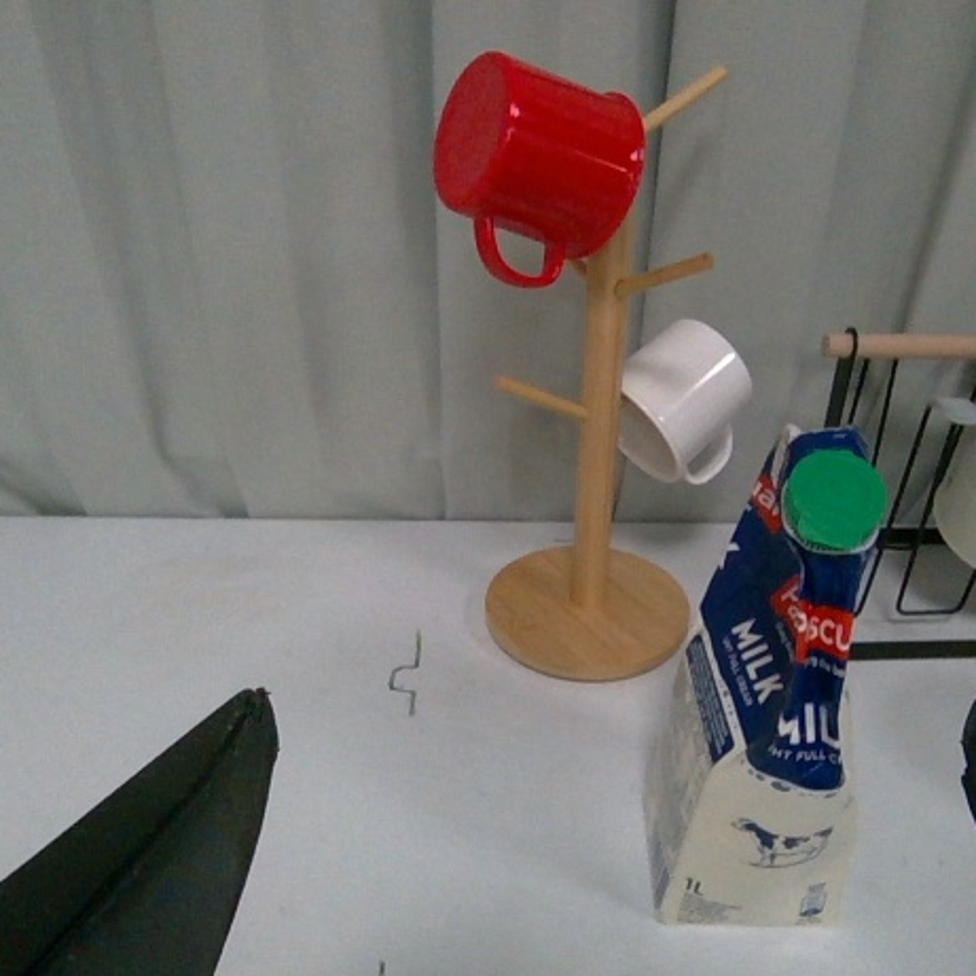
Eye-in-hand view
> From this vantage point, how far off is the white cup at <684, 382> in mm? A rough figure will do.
The white cup at <684, 382> sits about 456 millimeters away.
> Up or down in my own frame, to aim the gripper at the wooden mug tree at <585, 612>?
In the gripper's frame, pointing straight at the wooden mug tree at <585, 612> requires the gripper to move down.
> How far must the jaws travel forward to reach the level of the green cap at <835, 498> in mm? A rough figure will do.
About 149 millimeters along the axis.
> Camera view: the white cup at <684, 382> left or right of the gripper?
For the white cup at <684, 382>, it's right.
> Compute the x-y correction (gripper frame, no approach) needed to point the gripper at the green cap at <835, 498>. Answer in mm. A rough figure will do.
The in-plane displacement from the gripper axis to the green cap at <835, 498> amounts to 85 millimeters right and 53 millimeters down.
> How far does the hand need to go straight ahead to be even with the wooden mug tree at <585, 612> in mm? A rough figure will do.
Something like 340 millimeters.
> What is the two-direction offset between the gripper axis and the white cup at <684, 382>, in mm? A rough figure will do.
In the tool frame, pointing the fingers straight at the white cup at <684, 382> calls for a shift of 77 millimeters right and 94 millimeters down.
